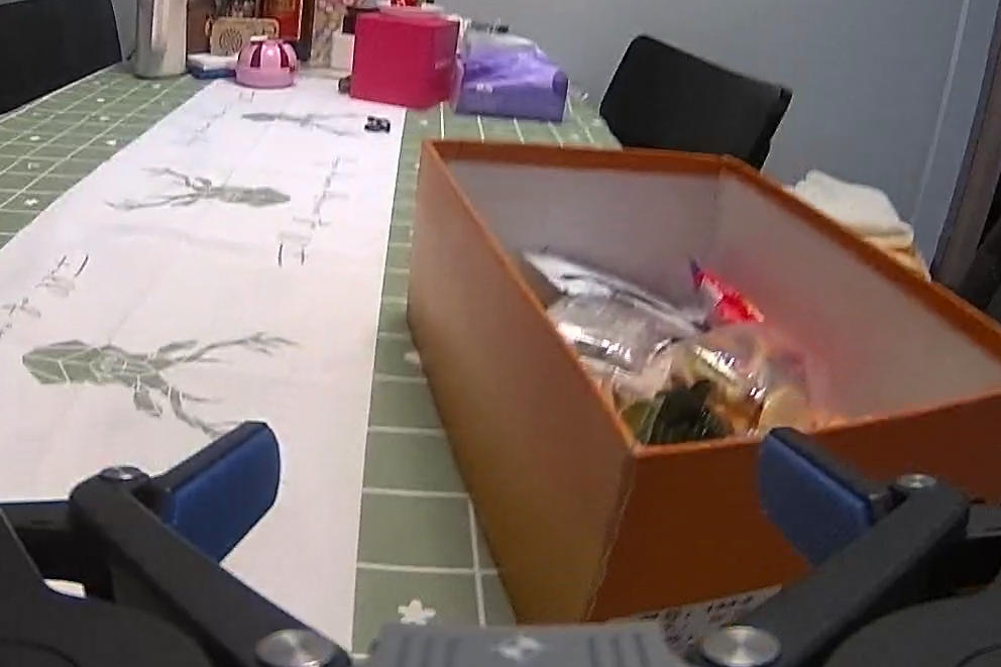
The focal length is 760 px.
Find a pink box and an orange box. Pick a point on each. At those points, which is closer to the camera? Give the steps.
Pink box: at (407, 51), depth ≈ 97.9 cm
Orange box: at (596, 525), depth ≈ 20.3 cm
Compare the depths: 20.3 < 97.9
Closer to the camera: orange box
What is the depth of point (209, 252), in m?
0.516
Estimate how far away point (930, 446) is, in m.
0.231
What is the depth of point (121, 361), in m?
0.373
